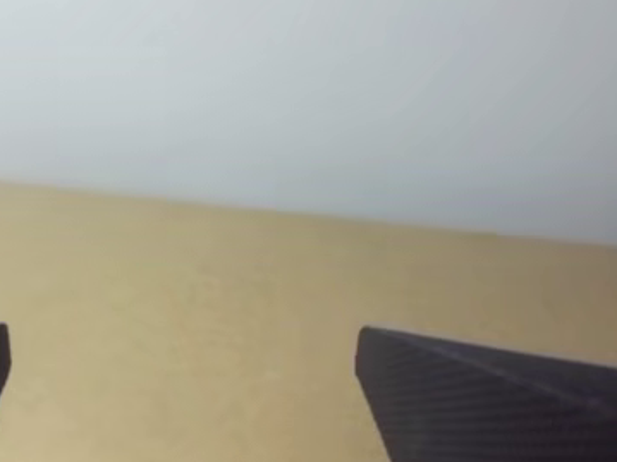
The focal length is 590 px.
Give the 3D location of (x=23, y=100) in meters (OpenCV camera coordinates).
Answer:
(-0.319, -0.148, 0.603)

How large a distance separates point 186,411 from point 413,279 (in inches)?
10.62

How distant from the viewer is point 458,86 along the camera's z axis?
26.73 inches

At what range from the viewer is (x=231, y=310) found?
0.419m

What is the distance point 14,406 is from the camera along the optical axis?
0.280 m

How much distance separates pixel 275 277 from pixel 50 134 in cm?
33.8

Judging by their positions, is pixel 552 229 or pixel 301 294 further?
pixel 552 229

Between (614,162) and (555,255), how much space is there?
22.4cm

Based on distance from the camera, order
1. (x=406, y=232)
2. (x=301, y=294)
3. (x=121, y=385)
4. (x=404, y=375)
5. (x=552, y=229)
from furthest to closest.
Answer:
1. (x=552, y=229)
2. (x=406, y=232)
3. (x=301, y=294)
4. (x=121, y=385)
5. (x=404, y=375)

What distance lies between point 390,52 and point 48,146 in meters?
0.408

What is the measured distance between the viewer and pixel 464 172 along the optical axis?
0.725 metres

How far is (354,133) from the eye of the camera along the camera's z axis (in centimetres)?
68.1

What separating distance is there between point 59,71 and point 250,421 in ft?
1.527

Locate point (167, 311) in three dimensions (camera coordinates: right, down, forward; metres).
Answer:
(-0.096, 0.056, 0.398)

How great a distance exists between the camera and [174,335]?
1.230 ft

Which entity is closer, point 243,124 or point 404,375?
point 404,375

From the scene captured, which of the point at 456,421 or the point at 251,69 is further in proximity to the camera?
the point at 251,69

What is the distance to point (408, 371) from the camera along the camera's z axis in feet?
0.314

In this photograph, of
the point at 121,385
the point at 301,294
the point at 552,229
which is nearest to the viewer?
the point at 121,385

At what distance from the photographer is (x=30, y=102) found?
0.605 metres

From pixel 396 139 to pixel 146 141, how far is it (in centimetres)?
29.0

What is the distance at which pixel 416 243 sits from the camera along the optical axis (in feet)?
1.963

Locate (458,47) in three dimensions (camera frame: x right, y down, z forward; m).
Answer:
(0.182, -0.209, 0.659)
